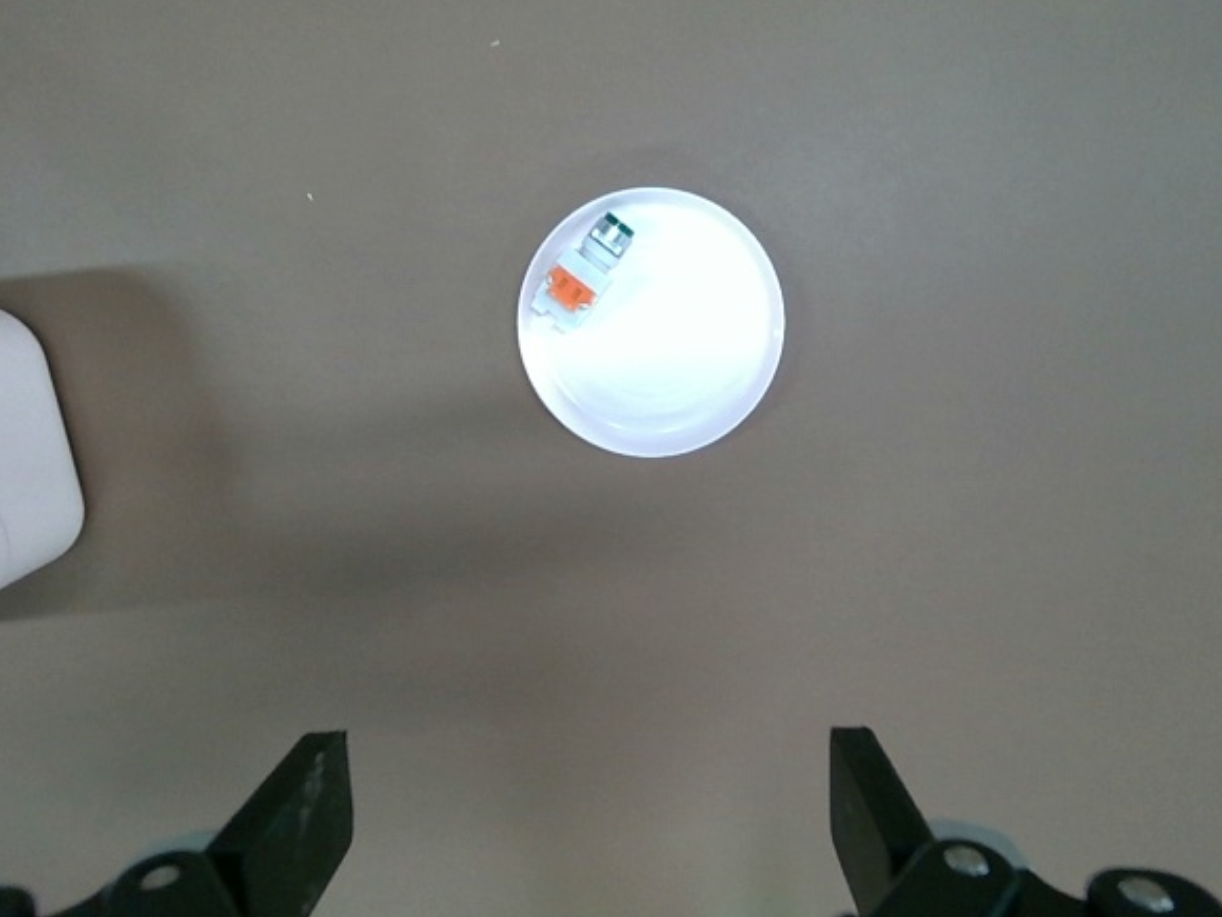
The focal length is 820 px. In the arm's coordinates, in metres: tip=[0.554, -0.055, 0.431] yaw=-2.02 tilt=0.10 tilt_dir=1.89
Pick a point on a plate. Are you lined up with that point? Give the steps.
Plate: at (673, 355)
Spot straight below the gripper: (664, 420)
Error right in the image ~ 0.006 m
Error up in the image ~ 0.047 m
Image right, in the arm's axes = (cos(yaw), sin(yaw)) = (cos(-2.02), sin(-2.02)) = (-0.434, -0.901)
Image up, in the arm's axes = (-sin(yaw), cos(yaw)) = (0.901, -0.434)
Move = error right * image right + error up * image up = 0.006 * (-0.434, -0.901) + 0.047 * (0.901, -0.434) = (0.040, -0.026) m
New position = tip + move = (0.554, -0.055) + (0.040, -0.026) = (0.594, -0.081) m
Length of the move = sqrt(0.040**2 + (-0.026)**2) = 0.048 m
Lined up (within 0.02 m)? 0.048 >= 0.02, so no
